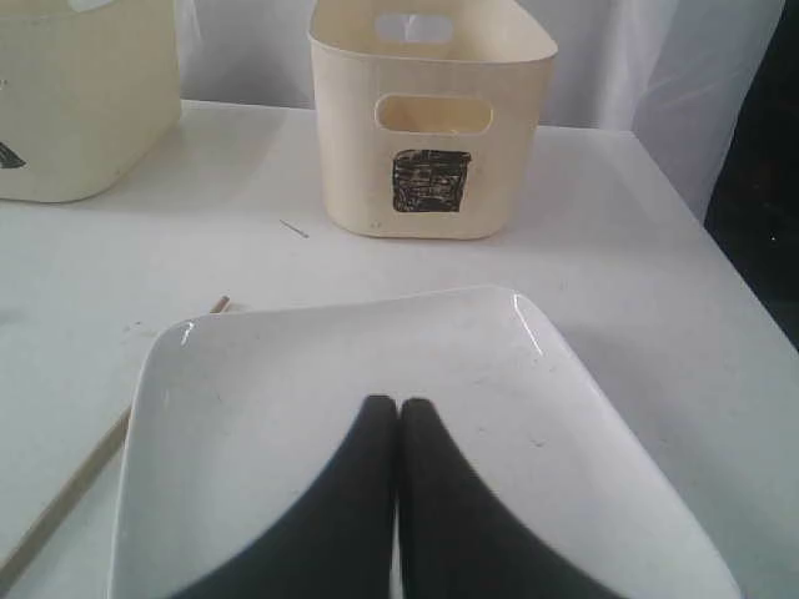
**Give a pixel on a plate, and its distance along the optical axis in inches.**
(x=375, y=362), 14.8 inches

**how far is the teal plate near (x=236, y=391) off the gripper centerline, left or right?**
The camera can't see the teal plate from here.

